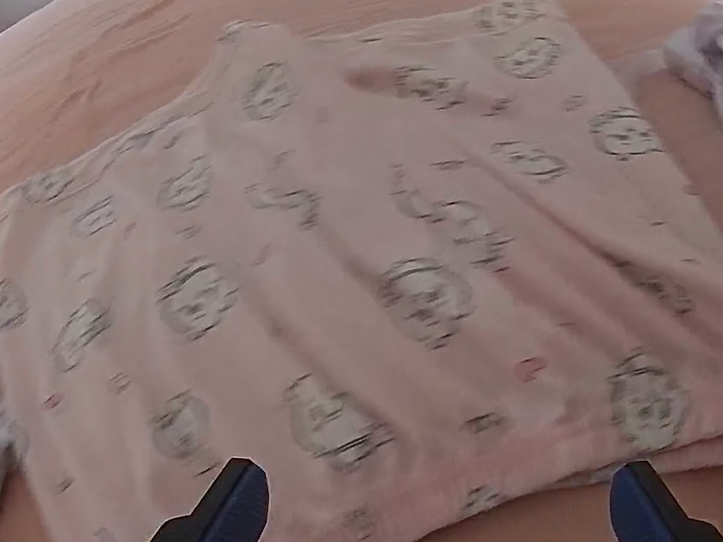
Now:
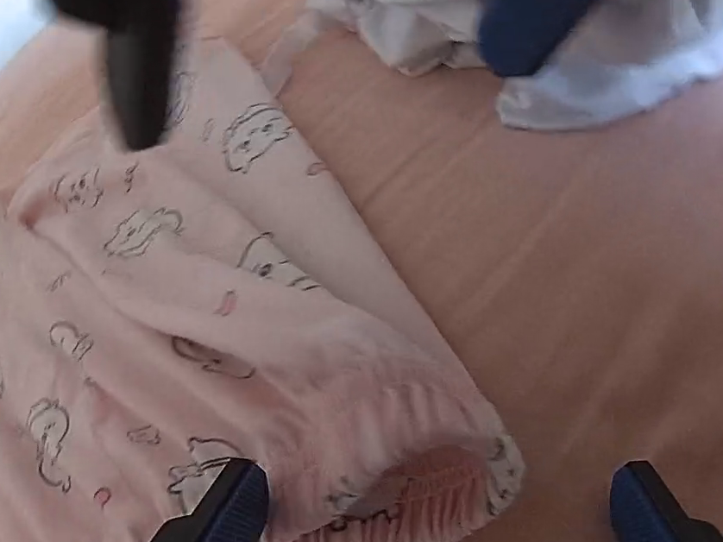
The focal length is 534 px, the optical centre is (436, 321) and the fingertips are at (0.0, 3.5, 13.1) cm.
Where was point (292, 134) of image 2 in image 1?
[666, 151]
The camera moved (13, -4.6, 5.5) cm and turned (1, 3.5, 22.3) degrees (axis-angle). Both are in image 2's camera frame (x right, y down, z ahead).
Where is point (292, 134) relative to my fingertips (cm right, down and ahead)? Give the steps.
Match in image 1: (666, 151)
Lens distortion: too large to triangulate
Depth ≈ 21.8 cm
Right of the camera ≈ -6.3 cm
Down from the camera ≈ -8.2 cm
Offset = (right, down, depth) - fingertips = (-6.3, -8.2, 21.8) - (0.0, 3.5, 13.1) = (-6.3, -11.7, 8.7) cm
Between the fingers? no
